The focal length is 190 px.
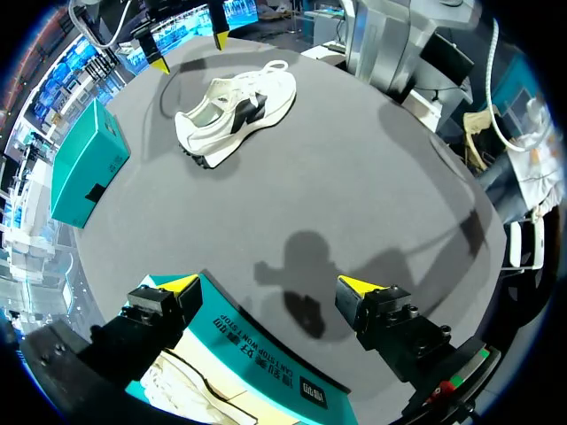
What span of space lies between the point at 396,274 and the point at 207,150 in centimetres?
40.5

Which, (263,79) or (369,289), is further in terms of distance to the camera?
(263,79)

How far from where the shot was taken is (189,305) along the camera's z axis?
8.1 centimetres

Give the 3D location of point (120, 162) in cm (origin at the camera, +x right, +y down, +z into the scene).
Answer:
(-43.5, -13.8, 37.1)

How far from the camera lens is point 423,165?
32.0 centimetres

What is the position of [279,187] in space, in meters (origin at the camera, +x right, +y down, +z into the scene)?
(0.003, -0.044, 0.329)

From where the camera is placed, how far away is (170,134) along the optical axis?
39.1cm

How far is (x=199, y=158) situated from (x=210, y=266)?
201mm

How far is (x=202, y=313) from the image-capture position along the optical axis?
193mm

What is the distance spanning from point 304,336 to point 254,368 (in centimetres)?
12.3

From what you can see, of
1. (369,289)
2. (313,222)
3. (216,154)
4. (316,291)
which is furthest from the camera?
(216,154)

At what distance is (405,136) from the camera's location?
13.43 inches

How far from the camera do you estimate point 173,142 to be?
38.1cm

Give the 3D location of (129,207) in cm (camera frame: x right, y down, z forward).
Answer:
(-35.3, -1.1, 34.6)

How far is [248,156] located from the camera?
1.151 feet

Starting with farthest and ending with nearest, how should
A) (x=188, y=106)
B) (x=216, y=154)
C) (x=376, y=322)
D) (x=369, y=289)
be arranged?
(x=188, y=106) > (x=216, y=154) > (x=369, y=289) > (x=376, y=322)

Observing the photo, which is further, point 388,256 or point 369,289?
point 388,256

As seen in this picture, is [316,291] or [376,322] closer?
[376,322]

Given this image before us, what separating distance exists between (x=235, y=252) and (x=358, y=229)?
0.212 metres

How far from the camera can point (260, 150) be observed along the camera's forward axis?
352 millimetres

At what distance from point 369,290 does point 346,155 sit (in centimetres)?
30.9

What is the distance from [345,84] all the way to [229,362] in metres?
0.605

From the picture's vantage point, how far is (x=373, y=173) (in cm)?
32.3
